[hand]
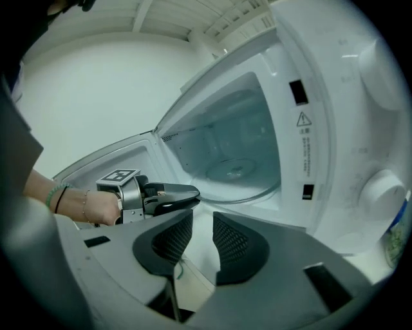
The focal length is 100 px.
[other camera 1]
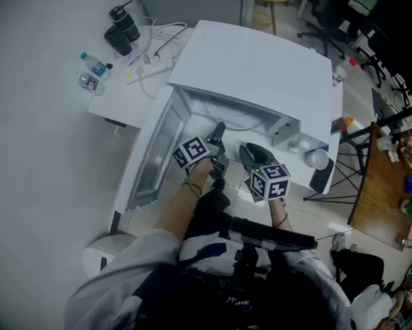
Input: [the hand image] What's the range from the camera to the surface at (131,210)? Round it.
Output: 0.12 metres
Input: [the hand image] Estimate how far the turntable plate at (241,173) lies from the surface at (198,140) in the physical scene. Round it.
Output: 0.22 metres
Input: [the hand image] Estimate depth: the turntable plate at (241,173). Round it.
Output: 0.27 metres
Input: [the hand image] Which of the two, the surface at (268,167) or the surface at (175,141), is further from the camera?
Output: the surface at (175,141)
